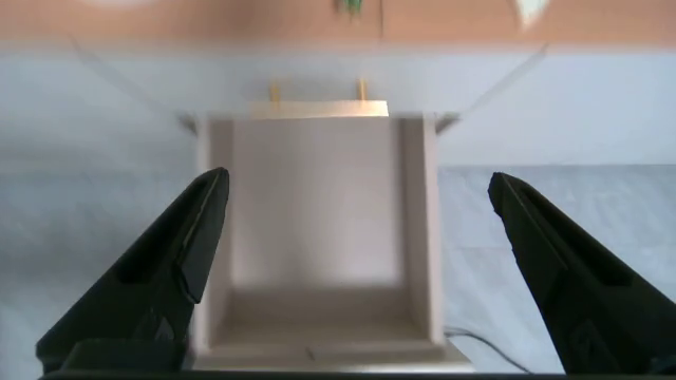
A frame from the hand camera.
- distant one of the surface at column 23, row 26, the surface at column 297, row 135: The surface at column 297, row 135
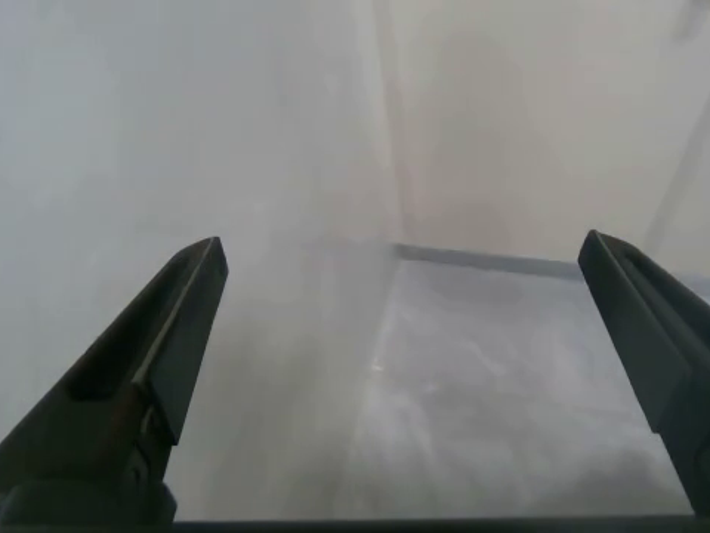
- distant one of the surface at column 521, row 101, the surface at column 264, row 225: The surface at column 521, row 101
